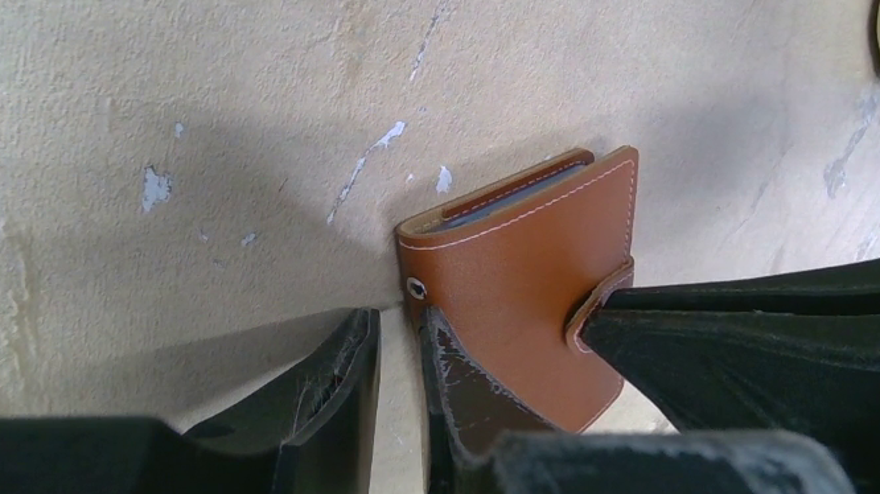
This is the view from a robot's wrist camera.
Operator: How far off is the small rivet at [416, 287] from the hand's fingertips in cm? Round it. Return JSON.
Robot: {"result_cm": 1}
